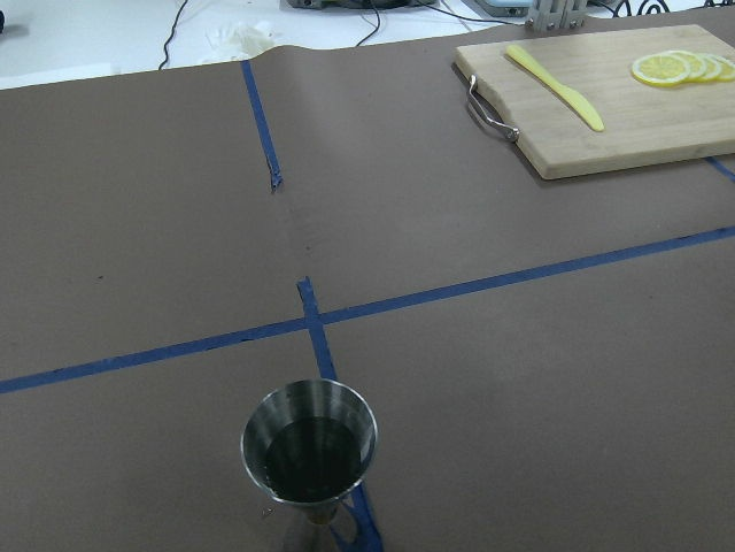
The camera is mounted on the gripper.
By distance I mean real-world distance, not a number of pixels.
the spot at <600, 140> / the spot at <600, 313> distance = 7.6 inches
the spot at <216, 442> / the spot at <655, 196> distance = 16.0 inches
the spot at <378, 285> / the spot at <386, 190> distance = 4.4 inches
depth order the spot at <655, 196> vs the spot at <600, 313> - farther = the spot at <655, 196>
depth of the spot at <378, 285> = 15.4 inches
